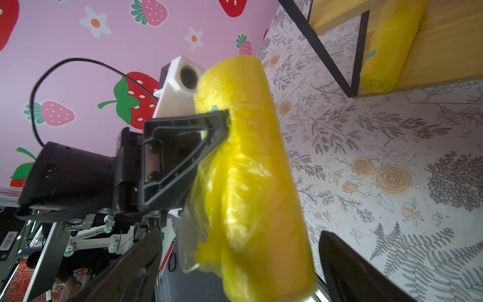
Which direction and how far sideways to align the fingertips with the yellow plastic roll at <401, 14>?
Options: right by 0.239 m | left by 0.239 m
right by 0.239 m
In the camera on the hand, the yellow plastic roll at <401, 14> is how much up or down from the gripper center line?
Options: up by 0.141 m | down by 0.141 m
up by 0.141 m
Robot, how far forward along the gripper's axis is the yellow plastic roll at <401, 14> from your fingertips?
Options: 0.118 m | 0.245 m
0.245 m
